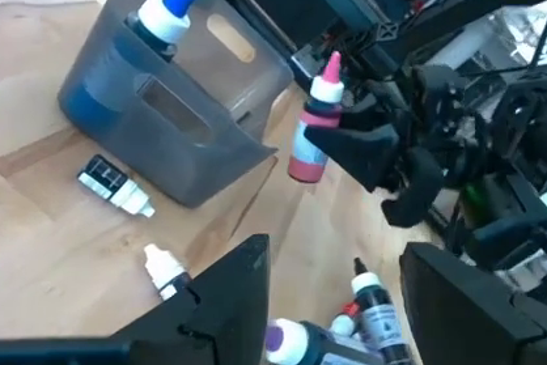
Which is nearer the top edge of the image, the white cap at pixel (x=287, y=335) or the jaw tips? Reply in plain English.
The jaw tips are nearer the top of the image than the white cap at pixel (x=287, y=335).
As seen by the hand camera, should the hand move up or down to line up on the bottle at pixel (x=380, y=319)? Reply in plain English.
To be aimed dead at the bottle at pixel (x=380, y=319), I should move in my camera view down.
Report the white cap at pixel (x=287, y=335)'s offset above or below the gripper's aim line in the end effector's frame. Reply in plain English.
The up/down move of the end effector in its own frame that lines it up with the white cap at pixel (x=287, y=335) is 95 millimetres down.
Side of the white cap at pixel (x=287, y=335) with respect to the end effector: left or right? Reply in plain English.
The lateral correction needed for the white cap at pixel (x=287, y=335) is to the left.
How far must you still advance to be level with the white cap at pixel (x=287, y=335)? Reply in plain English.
Along the tool axis, the white cap at pixel (x=287, y=335) sits beyond the tool tip by 82 millimetres.
